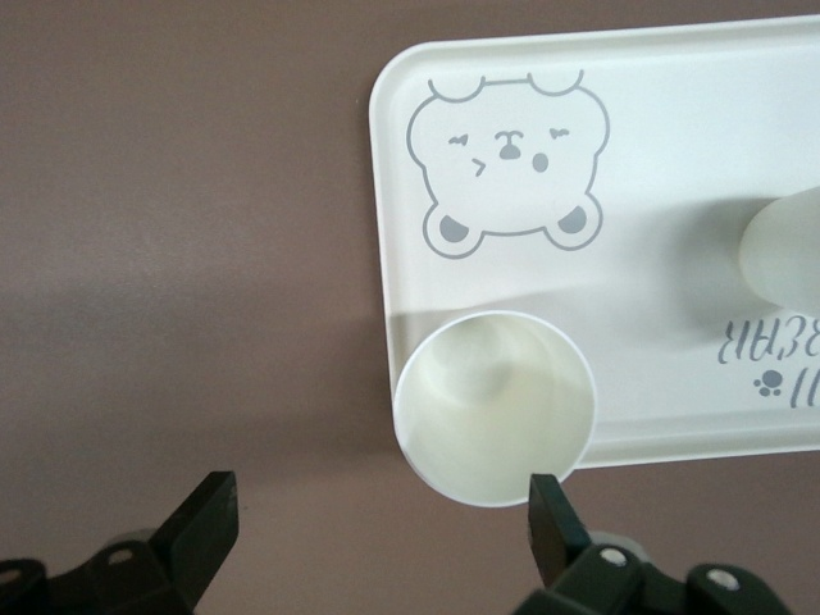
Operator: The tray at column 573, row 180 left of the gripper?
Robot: no
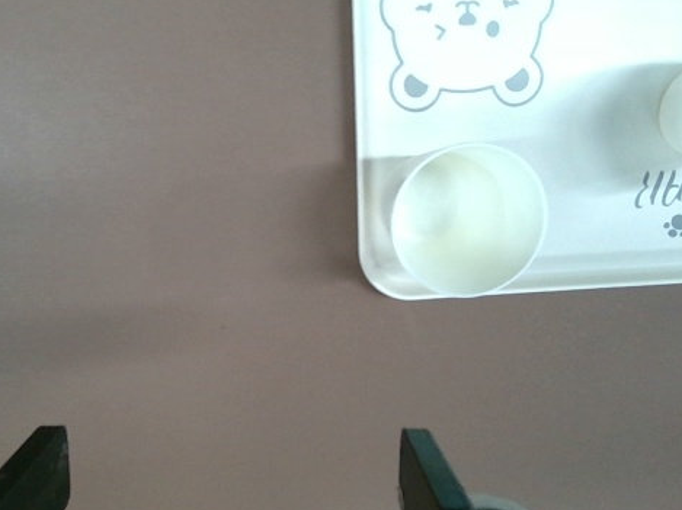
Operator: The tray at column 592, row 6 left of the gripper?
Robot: no
